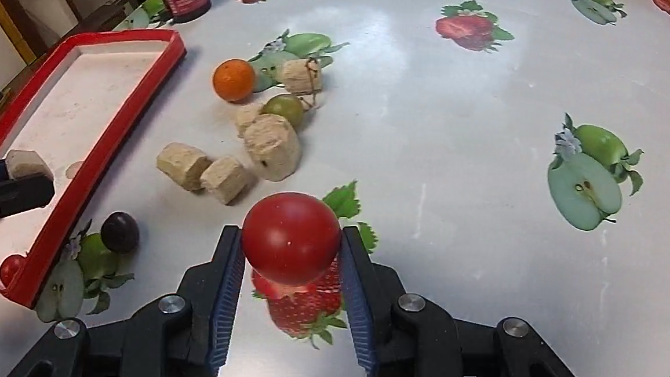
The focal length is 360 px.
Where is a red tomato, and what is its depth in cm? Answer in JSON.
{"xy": [290, 236], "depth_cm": 10.8}
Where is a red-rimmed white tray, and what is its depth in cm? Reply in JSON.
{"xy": [87, 97], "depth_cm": 35.4}
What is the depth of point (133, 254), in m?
0.220
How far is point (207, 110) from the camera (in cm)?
29.9
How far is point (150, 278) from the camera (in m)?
0.206
